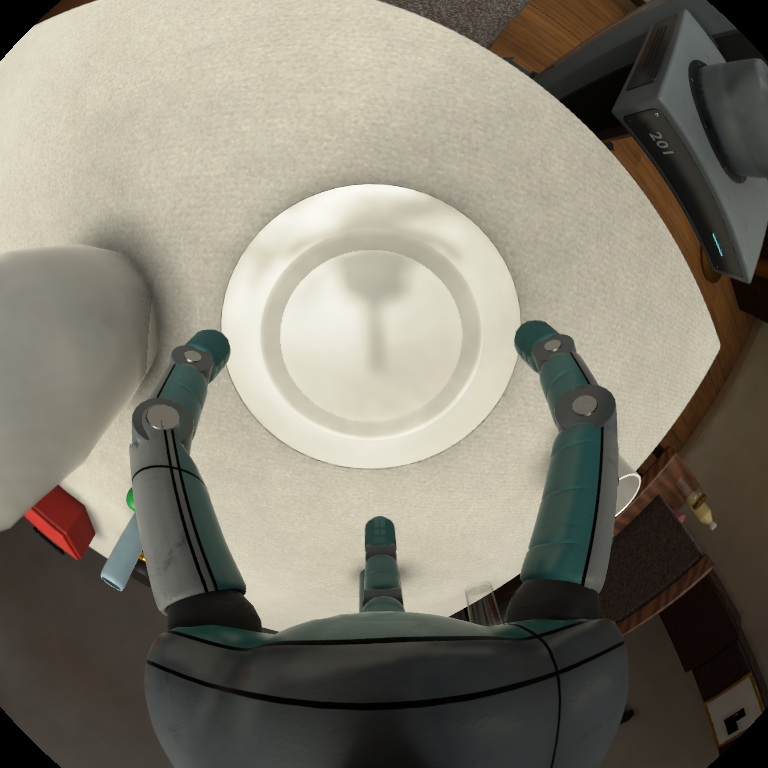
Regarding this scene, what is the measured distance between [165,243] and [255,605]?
0.74 meters

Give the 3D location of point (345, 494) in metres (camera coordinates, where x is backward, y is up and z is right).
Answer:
(-0.345, -0.133, -0.046)

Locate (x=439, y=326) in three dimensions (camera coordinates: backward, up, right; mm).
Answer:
(-249, 49, 47)

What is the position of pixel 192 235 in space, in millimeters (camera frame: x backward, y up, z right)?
(-203, 128, -166)

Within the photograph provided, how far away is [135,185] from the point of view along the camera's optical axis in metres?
0.17

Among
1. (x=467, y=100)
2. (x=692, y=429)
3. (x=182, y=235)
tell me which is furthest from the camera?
(x=692, y=429)

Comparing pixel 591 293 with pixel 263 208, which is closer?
pixel 263 208

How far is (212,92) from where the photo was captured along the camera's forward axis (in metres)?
0.14

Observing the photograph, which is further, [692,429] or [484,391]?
[692,429]

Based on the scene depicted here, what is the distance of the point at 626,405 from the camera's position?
30.9 centimetres

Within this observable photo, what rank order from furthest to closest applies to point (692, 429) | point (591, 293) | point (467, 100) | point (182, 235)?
point (692, 429)
point (591, 293)
point (182, 235)
point (467, 100)

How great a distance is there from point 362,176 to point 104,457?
1.680ft

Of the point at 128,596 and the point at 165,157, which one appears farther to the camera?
the point at 128,596

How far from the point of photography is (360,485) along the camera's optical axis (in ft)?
1.11

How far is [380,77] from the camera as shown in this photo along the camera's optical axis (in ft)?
0.50

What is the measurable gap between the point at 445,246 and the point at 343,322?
0.10m

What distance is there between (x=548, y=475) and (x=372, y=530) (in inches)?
4.88

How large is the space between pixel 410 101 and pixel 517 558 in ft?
2.17

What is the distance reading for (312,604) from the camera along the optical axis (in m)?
0.52

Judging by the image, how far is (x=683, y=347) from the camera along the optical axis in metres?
0.27

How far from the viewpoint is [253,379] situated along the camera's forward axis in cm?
25.2

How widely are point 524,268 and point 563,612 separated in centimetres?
25.9

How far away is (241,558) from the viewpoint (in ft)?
1.39
